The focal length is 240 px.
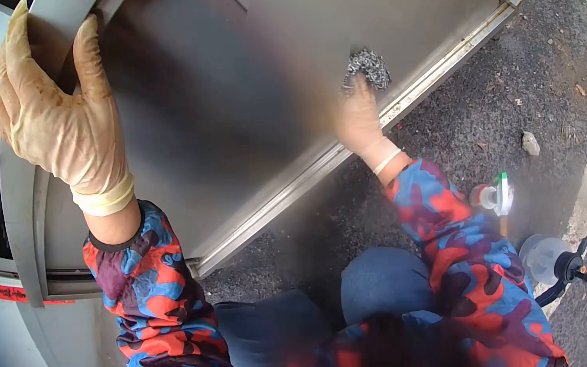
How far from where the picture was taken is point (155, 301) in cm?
20.2

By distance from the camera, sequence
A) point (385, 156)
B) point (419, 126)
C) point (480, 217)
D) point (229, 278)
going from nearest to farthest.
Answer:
point (480, 217) → point (385, 156) → point (419, 126) → point (229, 278)

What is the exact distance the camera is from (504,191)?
0.392m

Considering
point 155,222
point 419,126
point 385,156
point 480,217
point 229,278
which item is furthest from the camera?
point 229,278

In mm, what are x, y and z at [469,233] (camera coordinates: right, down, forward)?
(229, 71, 254)

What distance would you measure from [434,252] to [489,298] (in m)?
0.133

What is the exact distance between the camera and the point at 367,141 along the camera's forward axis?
36.9cm

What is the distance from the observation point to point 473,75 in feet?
1.904

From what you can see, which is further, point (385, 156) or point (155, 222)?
point (385, 156)

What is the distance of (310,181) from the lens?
610 millimetres

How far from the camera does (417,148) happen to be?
669 mm

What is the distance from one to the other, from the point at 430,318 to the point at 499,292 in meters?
0.075

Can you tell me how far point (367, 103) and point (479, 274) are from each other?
293mm

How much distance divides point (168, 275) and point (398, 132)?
2.337 feet

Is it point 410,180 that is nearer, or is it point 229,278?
point 410,180

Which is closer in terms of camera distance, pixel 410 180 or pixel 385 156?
pixel 410 180

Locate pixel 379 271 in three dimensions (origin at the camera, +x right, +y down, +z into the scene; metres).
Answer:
(0.109, 0.116, 0.287)

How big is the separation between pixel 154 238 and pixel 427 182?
1.199ft

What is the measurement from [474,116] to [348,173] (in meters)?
0.464

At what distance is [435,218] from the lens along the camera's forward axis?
31.0 centimetres

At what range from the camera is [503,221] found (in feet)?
1.688

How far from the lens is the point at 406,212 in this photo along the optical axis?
13.25 inches

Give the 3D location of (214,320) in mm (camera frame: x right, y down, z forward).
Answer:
(-114, 196, 292)
